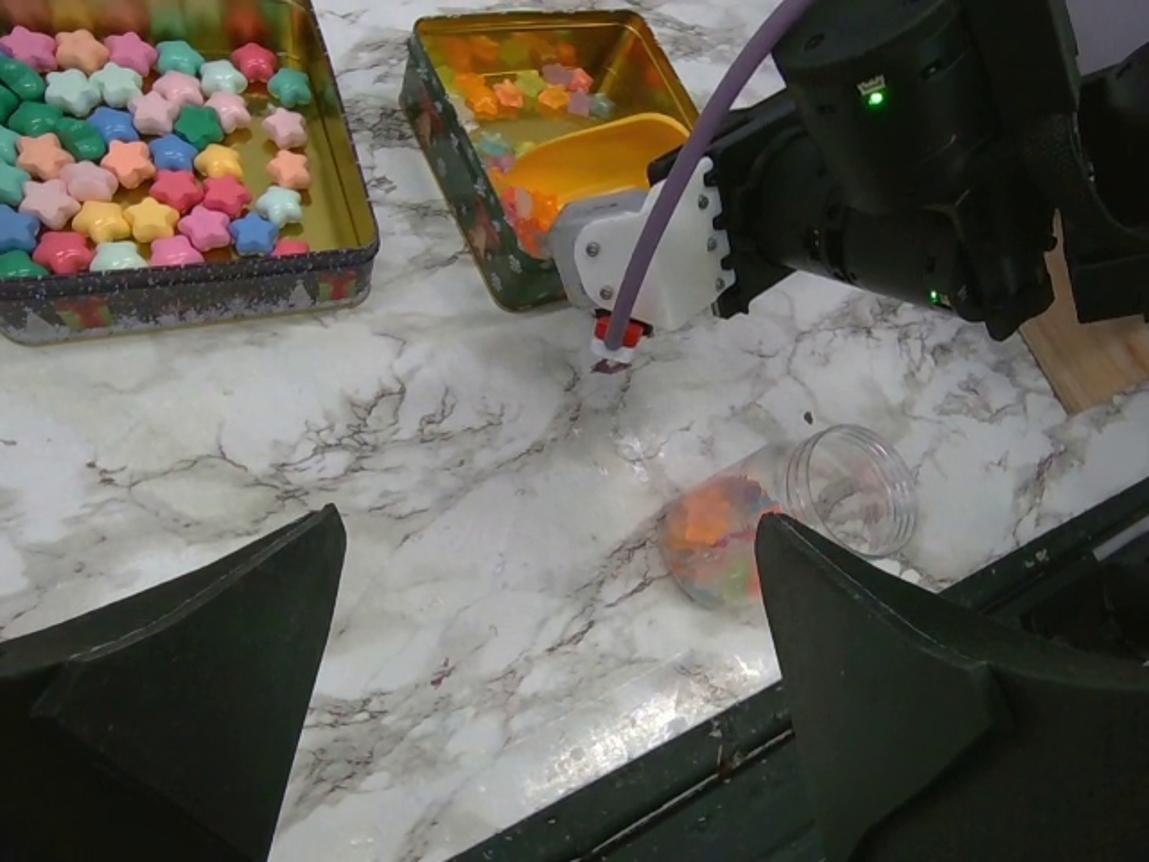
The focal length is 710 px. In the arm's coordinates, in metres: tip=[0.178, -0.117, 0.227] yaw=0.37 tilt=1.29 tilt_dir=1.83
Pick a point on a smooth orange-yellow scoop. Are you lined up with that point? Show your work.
Smooth orange-yellow scoop: pixel (600, 160)
Spot straight below the gripper: (407, 645)
Gap right in the picture ≈ 0.079 m
Gap up in the picture ≈ 0.273 m
Picture right, in the arm's axes = (cos(yaw), sin(yaw)) = (cos(0.37), sin(0.37)) = (0.932, 0.362)
Picture up, in the arm's axes = (-sin(yaw), cos(yaw)) = (-0.362, 0.932)
Move = gap right * picture right + gap up * picture up = 0.079 * (0.932, 0.362) + 0.273 * (-0.362, 0.932) = (-0.025, 0.283) m
Goal = tip + move = (0.178, -0.117) + (-0.025, 0.283) = (0.153, 0.166) m
Distance to move = sqrt((-0.025)^2 + 0.283^2) = 0.284 m
Lined up (within 0.02 m)? 0.284 >= 0.02, so no
